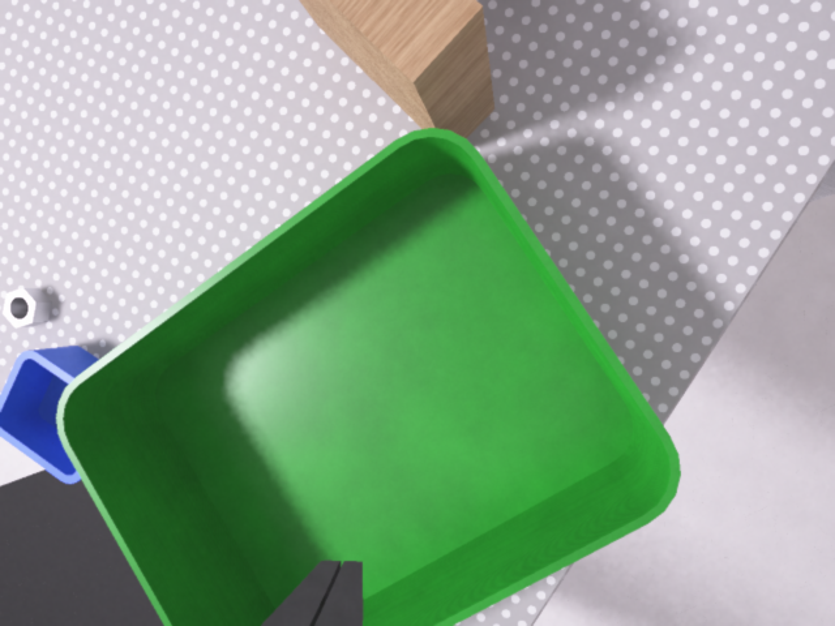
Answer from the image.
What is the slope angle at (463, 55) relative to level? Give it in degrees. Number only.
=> 90
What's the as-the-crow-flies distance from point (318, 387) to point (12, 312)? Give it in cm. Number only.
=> 24
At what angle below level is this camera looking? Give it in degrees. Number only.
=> 79
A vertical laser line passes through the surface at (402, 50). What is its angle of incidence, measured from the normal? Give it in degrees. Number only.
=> 0
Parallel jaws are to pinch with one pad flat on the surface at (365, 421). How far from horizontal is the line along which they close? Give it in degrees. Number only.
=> 90
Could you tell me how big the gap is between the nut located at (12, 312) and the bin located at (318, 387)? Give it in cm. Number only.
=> 10
